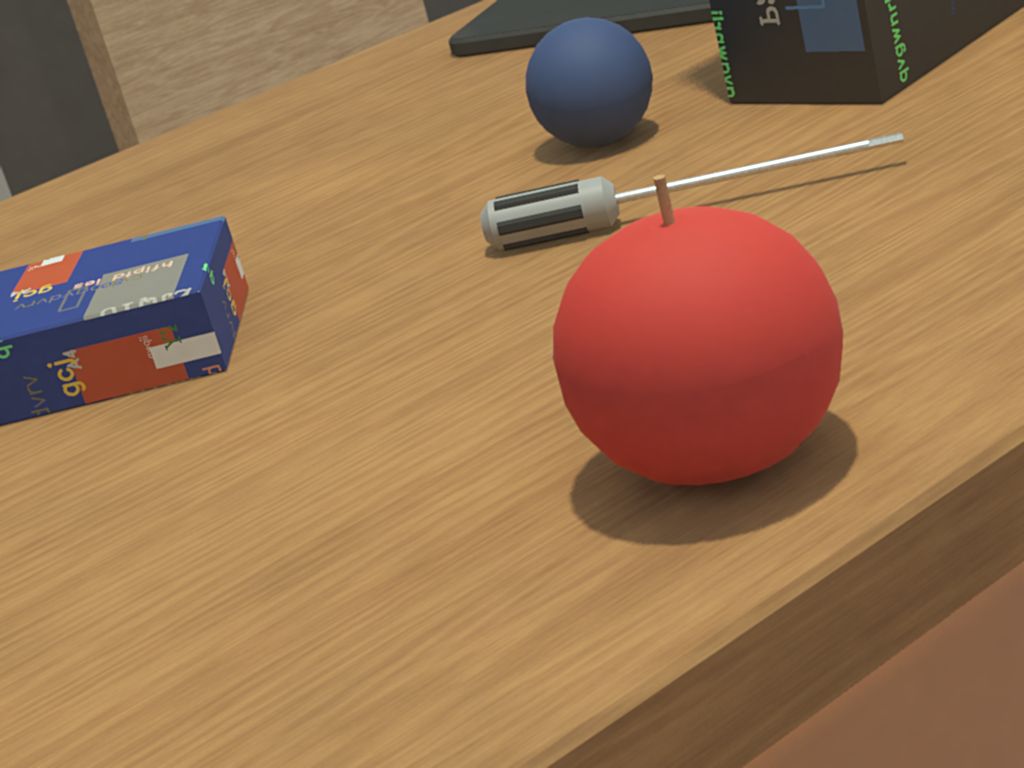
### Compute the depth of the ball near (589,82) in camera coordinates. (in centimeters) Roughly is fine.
Approx. 60 centimeters.

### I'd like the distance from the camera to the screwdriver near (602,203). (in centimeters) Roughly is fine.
Approx. 54 centimeters.

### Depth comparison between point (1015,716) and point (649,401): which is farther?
Point (1015,716).

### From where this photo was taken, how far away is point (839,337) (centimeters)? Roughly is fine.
Approx. 38 centimeters.

